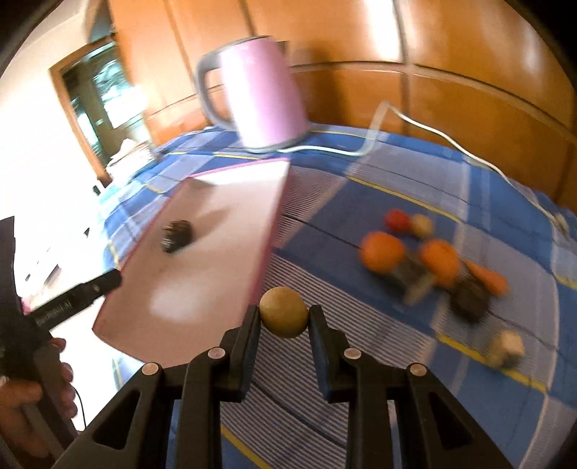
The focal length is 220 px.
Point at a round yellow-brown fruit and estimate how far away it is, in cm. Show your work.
Pixel: (284, 312)
Edge pixels: (283, 286), (283, 338)
Span in pixels = 338 − 286 = 52 px
Actual span ≈ 2.6 cm
Depth = focal length × actual span / span in pixels = 220 × 2.6 / 52 = 11.0 cm
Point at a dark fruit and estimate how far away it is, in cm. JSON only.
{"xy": [471, 301], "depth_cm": 12.9}
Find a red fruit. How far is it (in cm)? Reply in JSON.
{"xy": [396, 218], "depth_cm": 20.6}
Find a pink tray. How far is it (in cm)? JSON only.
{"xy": [252, 202], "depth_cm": 29.4}
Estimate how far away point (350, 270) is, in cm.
19.9
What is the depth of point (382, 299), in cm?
17.3
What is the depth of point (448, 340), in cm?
13.2
